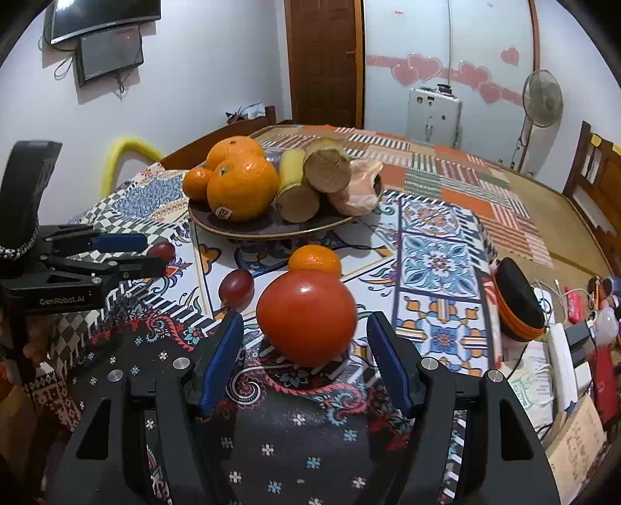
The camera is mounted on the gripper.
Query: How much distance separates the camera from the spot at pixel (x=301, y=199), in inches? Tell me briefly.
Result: The camera is 7.4 in from the spot at pixel (x=301, y=199).
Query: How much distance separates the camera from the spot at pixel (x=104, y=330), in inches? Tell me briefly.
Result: The camera is 5.2 in from the spot at pixel (x=104, y=330).
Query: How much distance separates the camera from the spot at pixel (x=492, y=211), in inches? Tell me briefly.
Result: The camera is 21.9 in from the spot at pixel (x=492, y=211).
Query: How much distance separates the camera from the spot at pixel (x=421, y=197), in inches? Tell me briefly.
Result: The camera is 9.7 in from the spot at pixel (x=421, y=197).
